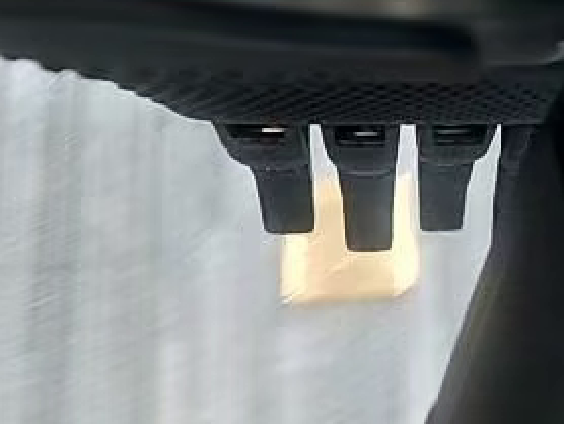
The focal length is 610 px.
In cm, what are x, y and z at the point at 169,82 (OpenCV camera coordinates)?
(-1.3, -1.5, 7.8)

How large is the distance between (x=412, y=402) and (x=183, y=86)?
1.727 feet

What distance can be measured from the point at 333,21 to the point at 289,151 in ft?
0.218

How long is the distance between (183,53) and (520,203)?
4.7 cm

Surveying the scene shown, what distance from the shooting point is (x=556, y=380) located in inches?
2.84

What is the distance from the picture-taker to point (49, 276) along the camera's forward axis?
601 millimetres

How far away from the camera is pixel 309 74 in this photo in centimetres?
7.0

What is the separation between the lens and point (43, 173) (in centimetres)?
61.4

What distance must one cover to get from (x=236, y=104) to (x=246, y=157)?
4.2 cm

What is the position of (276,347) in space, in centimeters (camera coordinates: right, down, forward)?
(-0.2, 12.1, 57.2)

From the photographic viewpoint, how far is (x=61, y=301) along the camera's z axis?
0.597 meters

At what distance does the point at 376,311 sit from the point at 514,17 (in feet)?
1.726

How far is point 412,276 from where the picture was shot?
56.6cm

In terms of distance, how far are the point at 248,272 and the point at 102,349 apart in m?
0.135

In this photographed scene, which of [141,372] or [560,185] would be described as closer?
[560,185]

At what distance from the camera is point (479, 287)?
93 millimetres

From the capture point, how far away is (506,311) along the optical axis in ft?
0.264

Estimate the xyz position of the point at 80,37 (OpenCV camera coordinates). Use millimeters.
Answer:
(-20, -18, 69)

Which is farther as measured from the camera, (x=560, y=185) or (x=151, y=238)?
(x=151, y=238)

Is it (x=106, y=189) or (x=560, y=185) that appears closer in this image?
(x=560, y=185)

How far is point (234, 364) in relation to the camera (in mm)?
574
